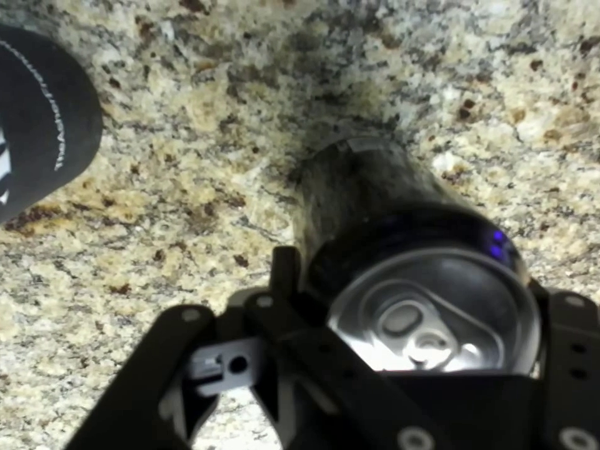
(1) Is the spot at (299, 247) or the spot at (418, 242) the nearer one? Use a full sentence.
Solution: In the depth comparison of the spot at (299, 247) and the spot at (418, 242), the closer one is the spot at (418, 242).
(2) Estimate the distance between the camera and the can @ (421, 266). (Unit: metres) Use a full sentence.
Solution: The estimated depth of the can @ (421, 266) from the camera is 0.111 m.
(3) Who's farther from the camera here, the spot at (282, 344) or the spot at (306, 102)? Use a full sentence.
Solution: For the spot at (282, 344) versus the spot at (306, 102), the deeper object is the spot at (306, 102).
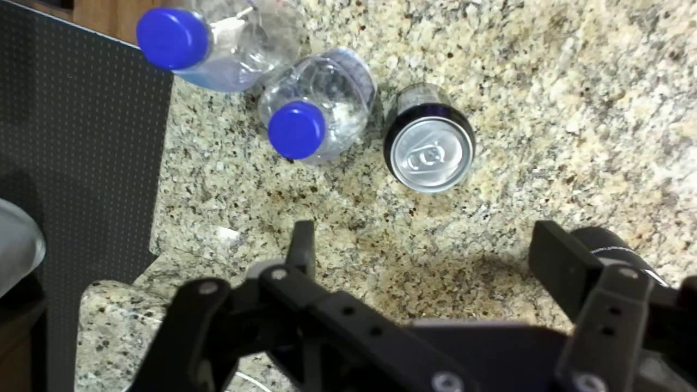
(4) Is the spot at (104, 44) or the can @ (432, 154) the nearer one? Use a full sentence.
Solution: In the depth comparison of the spot at (104, 44) and the can @ (432, 154), the closer one is the can @ (432, 154).
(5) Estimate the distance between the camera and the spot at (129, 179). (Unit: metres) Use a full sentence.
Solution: The estimated depth of the spot at (129, 179) from the camera is 1.412 m.
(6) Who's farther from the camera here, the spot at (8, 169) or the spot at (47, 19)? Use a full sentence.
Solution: For the spot at (8, 169) versus the spot at (47, 19), the deeper object is the spot at (8, 169).
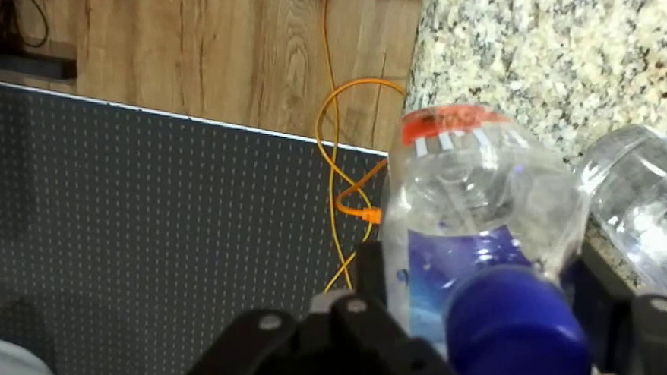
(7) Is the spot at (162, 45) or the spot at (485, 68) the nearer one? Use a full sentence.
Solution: In the depth comparison of the spot at (162, 45) and the spot at (485, 68), the closer one is the spot at (485, 68).
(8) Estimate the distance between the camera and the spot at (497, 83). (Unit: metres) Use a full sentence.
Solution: The estimated depth of the spot at (497, 83) from the camera is 0.366 m.
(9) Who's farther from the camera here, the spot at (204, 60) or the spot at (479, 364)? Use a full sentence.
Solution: For the spot at (204, 60) versus the spot at (479, 364), the deeper object is the spot at (204, 60).
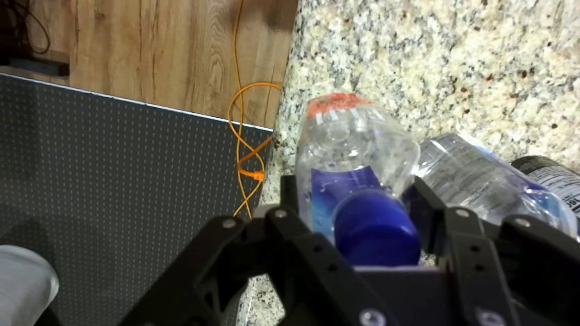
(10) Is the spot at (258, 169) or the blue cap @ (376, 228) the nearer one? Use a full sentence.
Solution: In the depth comparison of the spot at (258, 169) and the blue cap @ (376, 228), the closer one is the blue cap @ (376, 228).
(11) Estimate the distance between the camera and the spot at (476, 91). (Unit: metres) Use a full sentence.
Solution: The estimated depth of the spot at (476, 91) from the camera is 0.291 m.
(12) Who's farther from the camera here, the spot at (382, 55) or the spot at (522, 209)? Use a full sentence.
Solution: For the spot at (382, 55) versus the spot at (522, 209), the deeper object is the spot at (382, 55).
